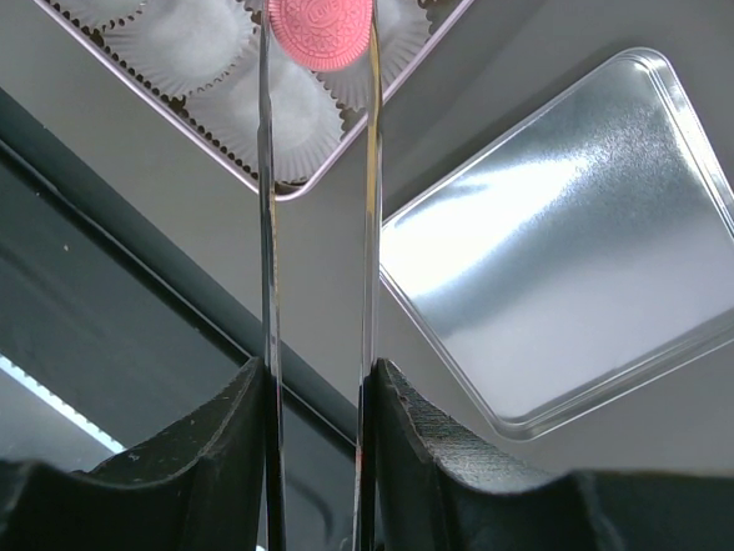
Projected onto the approach axis, the distance from the fingertips to the pink cookie located at x=320, y=28 comes to 12.9 centimetres.
